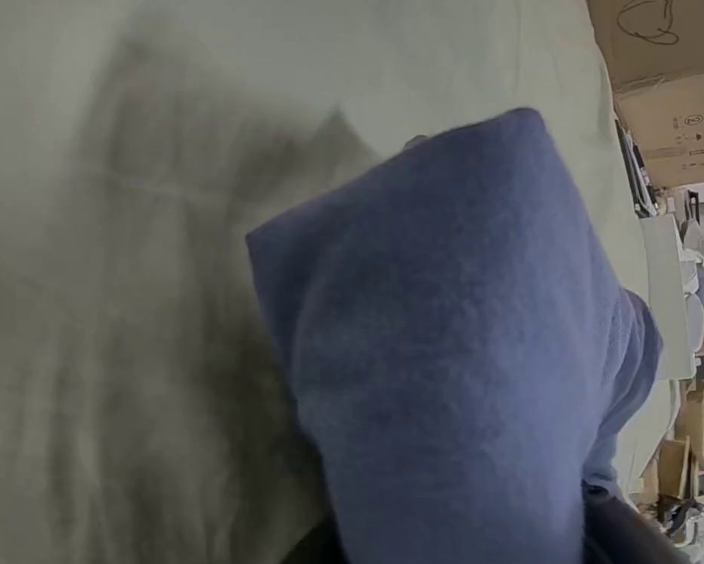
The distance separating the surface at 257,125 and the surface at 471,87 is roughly 12.9 centimetres.
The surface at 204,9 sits 9.3 centimetres from the camera.
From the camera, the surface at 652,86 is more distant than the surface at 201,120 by 44.5 centimetres.
